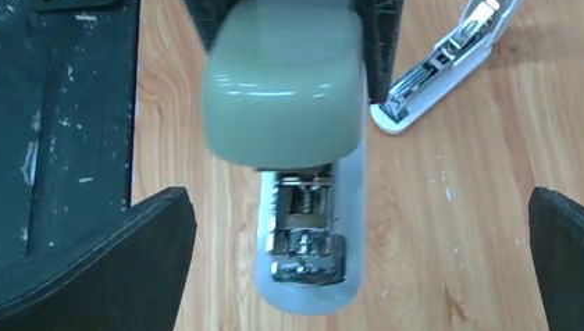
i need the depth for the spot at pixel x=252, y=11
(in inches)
4.8 inches.
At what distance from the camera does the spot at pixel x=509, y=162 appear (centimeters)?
39.7 centimeters.
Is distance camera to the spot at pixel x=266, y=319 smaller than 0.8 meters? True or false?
True.
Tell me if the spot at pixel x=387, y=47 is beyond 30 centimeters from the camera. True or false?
False.
